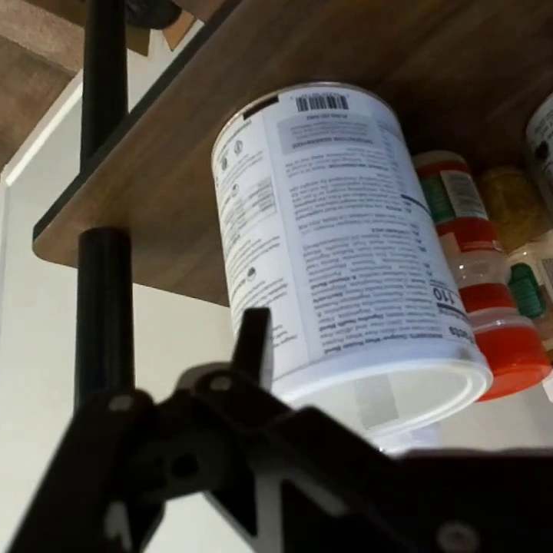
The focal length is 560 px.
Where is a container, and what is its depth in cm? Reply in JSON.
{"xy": [335, 259], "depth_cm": 21.2}
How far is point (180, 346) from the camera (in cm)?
89.0
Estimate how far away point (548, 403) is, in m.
0.505
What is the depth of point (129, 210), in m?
0.313
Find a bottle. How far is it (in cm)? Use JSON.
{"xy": [505, 335], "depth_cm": 26.0}
